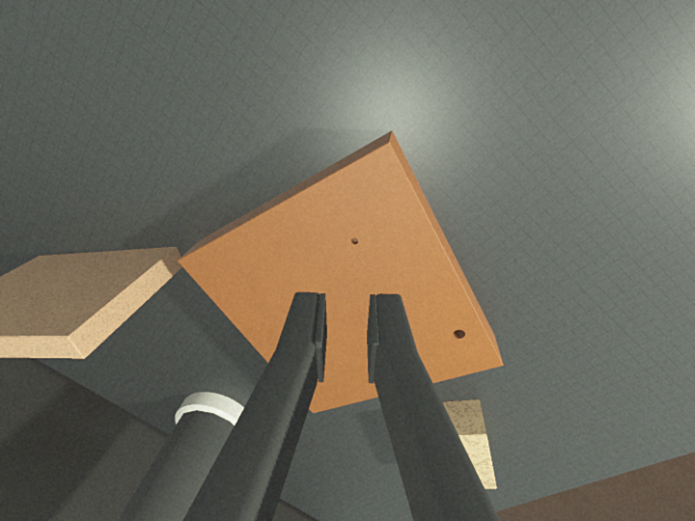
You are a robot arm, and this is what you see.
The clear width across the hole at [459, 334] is 1 centimeter.
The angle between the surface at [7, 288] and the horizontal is 90 degrees.
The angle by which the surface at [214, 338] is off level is 0 degrees.
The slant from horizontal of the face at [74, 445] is 90 degrees.
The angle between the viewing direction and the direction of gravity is 32 degrees.
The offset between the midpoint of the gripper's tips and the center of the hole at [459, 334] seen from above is 13 centimeters.
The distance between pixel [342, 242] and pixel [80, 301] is 18 centimeters.
